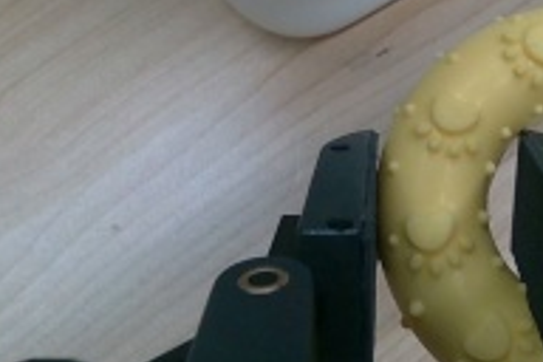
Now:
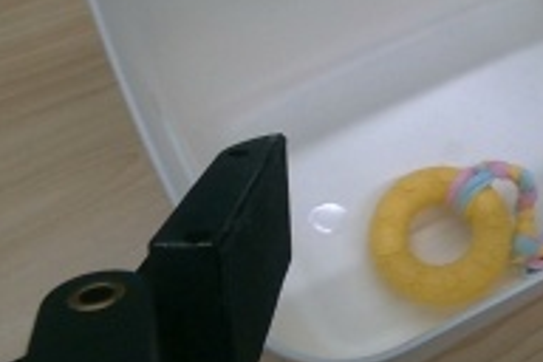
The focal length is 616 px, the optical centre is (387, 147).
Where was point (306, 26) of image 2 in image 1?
out of view
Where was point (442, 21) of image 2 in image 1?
out of view
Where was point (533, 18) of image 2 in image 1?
out of view
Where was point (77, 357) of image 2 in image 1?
on the gripper
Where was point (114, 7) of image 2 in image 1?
out of view
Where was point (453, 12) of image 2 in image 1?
out of view
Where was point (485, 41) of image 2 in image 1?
out of view
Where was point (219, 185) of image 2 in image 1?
on the gripper
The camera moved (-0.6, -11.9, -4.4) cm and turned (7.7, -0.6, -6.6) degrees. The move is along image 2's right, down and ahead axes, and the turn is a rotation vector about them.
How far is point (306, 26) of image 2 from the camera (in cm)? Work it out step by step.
Same point in image 1: out of view, so can't triangulate
Depth by eye: about 31.1 cm
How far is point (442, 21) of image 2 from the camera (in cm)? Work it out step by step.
Same point in image 1: out of view, so can't triangulate
Depth by eye: about 36.2 cm
